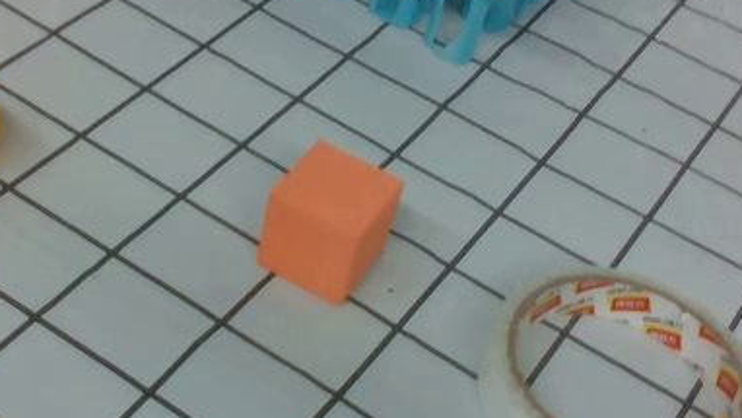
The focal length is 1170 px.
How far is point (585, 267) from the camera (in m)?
0.457
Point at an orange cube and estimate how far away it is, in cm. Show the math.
Location: (329, 220)
Edge pixels: (295, 284), (359, 157)
Span in the image = √((359 - 295)² + (284 - 157)²) = 142 px
Physical span ≈ 5.1 cm
Distance from the camera = focal length × physical span / span in the image = 1170 × 5.1 / 142 = 42.0 cm
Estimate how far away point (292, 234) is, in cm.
41.1
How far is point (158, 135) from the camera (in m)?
0.467
